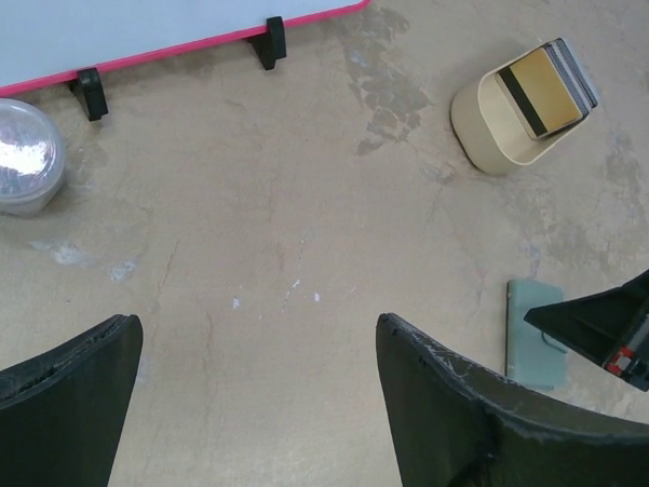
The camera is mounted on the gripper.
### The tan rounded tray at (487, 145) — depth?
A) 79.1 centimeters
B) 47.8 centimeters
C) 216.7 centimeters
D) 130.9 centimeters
B

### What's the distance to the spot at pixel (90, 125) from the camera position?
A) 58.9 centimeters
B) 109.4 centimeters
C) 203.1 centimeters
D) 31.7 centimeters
D

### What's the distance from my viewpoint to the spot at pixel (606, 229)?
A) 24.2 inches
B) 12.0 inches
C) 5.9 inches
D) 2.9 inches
A

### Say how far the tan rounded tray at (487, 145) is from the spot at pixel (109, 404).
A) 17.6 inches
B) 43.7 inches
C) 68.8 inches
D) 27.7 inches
A

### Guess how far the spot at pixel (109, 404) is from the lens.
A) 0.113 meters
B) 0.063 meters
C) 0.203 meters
A

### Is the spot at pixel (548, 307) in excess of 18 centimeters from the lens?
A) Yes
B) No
A

